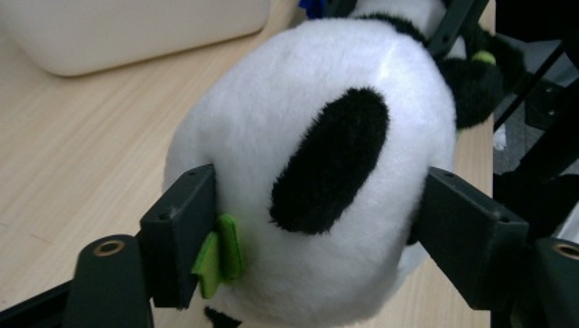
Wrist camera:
The distance between the lens and the green leaf tag located at (221, 252) is 3.7 inches.
The distance between the lens and point (49, 175) is 9.5 inches.
The distance between the lens and point (492, 297) is 2.6 inches.
The distance between the lens and point (348, 38) is 4.1 inches.
The distance between the lens and point (292, 126) is 3.7 inches.
The distance between the lens and point (53, 213) is 8.9 inches.
